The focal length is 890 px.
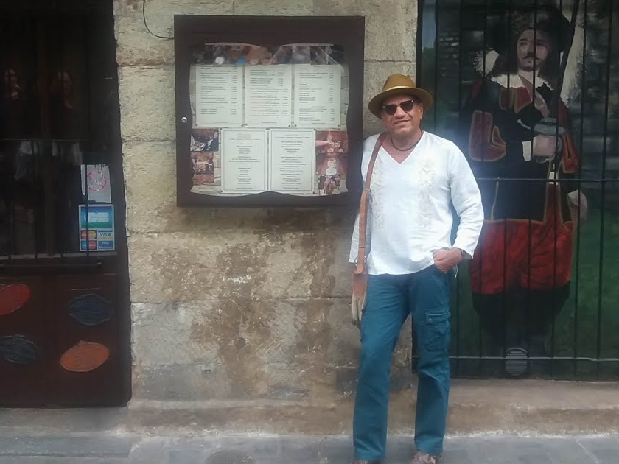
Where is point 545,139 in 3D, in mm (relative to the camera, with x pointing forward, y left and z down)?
(4871, -1300, -510)

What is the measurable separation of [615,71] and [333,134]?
1629mm

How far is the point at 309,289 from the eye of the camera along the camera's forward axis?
471 cm

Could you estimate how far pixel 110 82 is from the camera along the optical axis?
476 cm

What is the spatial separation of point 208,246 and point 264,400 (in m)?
0.88

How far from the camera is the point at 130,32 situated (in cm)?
443

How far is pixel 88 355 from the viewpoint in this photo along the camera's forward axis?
5030mm

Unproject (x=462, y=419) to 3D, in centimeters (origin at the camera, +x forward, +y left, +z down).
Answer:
(477, -81, 99)

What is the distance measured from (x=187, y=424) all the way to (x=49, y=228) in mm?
1310

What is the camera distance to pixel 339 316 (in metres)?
4.73

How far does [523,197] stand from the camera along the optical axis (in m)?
4.93

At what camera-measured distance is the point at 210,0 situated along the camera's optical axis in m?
4.44

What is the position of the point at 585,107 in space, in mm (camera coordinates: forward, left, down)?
(4859, -1519, -688)

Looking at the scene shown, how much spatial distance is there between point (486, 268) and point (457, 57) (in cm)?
119

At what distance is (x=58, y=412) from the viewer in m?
5.02

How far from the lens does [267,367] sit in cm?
478

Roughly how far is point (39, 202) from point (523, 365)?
113 inches

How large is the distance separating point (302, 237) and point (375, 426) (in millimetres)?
1026
